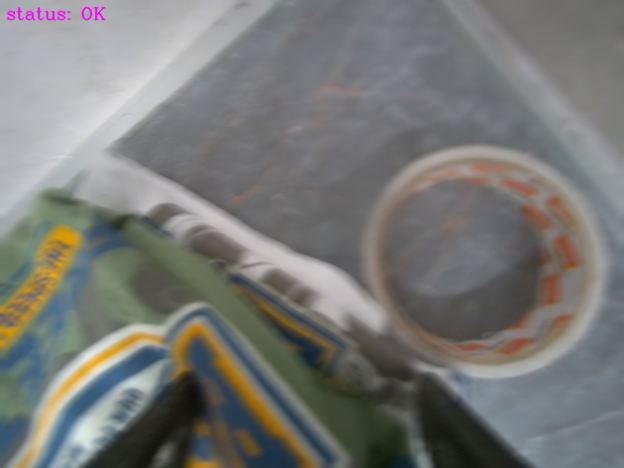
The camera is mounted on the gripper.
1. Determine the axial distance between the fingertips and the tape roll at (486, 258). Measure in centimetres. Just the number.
4.7
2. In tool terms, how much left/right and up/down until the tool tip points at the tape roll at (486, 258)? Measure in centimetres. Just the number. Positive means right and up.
8.7, 1.9
